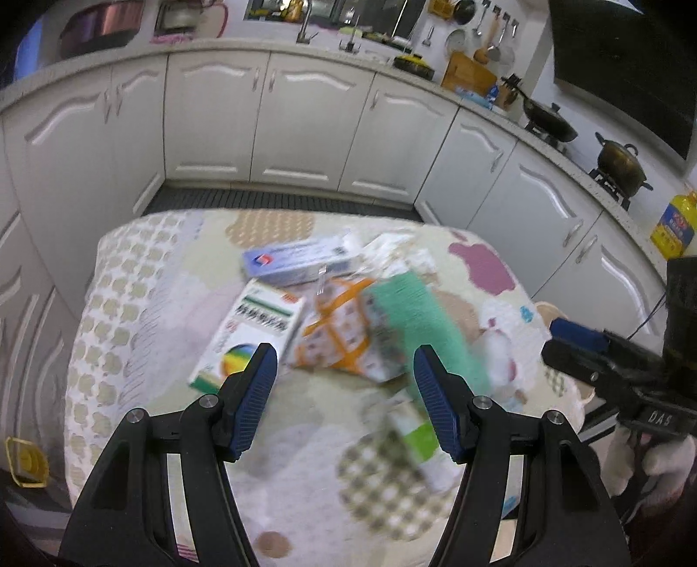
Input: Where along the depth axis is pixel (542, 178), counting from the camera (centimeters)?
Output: About 69 cm.
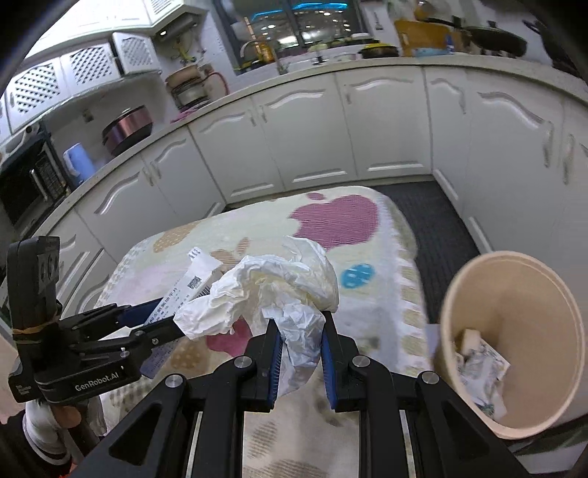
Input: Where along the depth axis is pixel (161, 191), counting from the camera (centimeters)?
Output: About 98 cm.
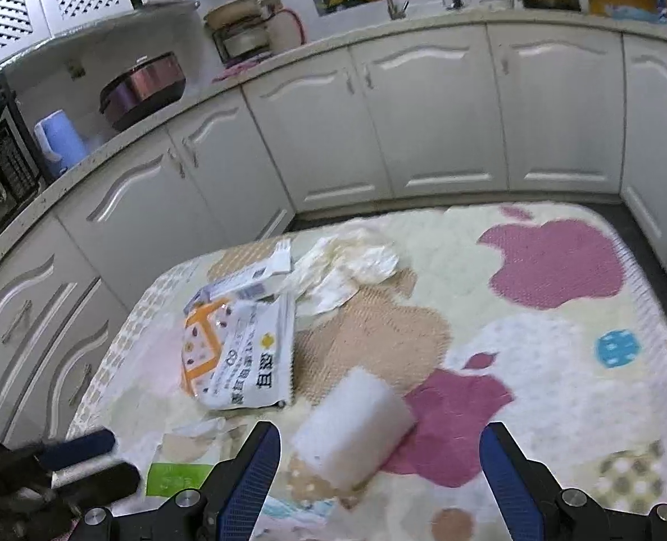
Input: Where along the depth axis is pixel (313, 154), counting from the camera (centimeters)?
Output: About 138 cm.
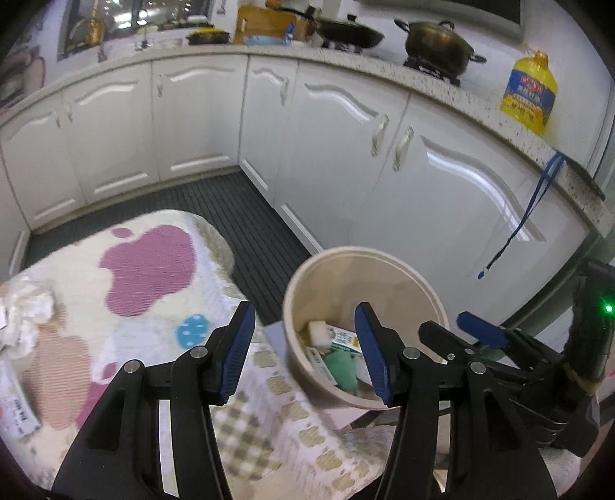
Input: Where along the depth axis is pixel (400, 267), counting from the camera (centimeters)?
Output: About 40 cm.
